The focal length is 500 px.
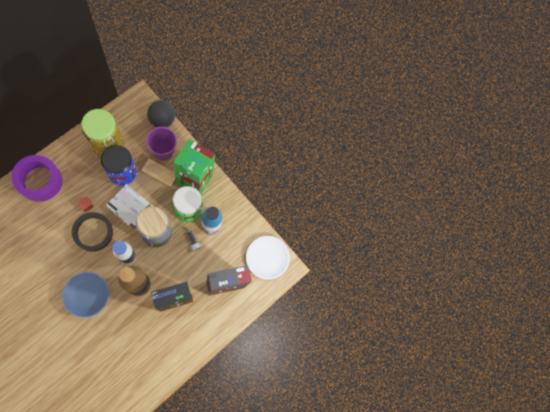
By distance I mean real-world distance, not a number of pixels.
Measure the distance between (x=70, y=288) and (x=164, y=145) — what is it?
436 millimetres

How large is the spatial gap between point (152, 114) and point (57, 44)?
1.240 feet

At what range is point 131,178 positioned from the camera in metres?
1.287

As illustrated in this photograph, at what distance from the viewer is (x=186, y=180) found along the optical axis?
124.4cm

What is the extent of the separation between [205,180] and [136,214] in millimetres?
195

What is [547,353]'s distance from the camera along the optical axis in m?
2.297

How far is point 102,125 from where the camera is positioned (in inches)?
46.63

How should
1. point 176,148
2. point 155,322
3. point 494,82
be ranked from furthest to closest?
1. point 494,82
2. point 176,148
3. point 155,322

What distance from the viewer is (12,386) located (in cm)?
115.7

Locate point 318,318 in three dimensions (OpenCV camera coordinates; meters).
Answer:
(0.186, 0.487, 2.178)

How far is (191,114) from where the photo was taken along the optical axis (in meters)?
2.316

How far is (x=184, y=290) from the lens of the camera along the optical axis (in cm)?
109.6

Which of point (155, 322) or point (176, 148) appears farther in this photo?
point (176, 148)

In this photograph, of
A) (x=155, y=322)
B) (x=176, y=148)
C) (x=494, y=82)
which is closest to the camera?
(x=155, y=322)

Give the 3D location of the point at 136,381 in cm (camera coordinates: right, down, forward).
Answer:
(-33.3, 42.3, 120.1)

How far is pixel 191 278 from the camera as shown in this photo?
1.280 m

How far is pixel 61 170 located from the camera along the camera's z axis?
129.5 cm

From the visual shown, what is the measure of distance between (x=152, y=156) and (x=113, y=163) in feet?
0.492

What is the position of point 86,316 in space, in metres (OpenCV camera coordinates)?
(-0.451, 0.266, 1.193)

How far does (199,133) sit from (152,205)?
42.19 inches

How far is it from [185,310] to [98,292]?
21.7cm

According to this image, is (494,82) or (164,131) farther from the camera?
(494,82)
